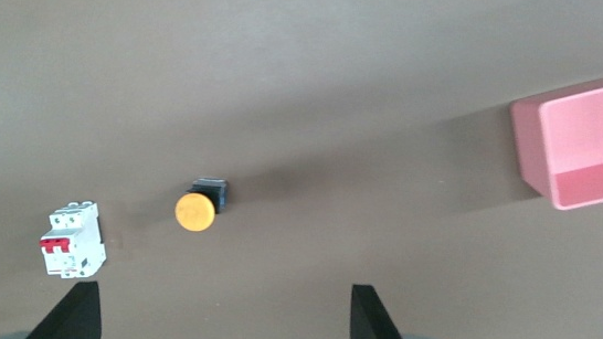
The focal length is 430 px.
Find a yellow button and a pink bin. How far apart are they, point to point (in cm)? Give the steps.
Yellow button: at (194, 212), depth ≈ 42.6 cm
Pink bin: at (560, 126), depth ≈ 46.1 cm
Gap across the image ≈ 40.1 cm
Depth gap = 46.1 − 42.6 = 3.5 cm
Total distance = √(gap across the image² + depth gap²) = √(40.1² + 3.5²) = 40.3 cm
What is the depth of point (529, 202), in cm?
48.0
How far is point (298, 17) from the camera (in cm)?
45.8
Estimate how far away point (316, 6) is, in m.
0.455
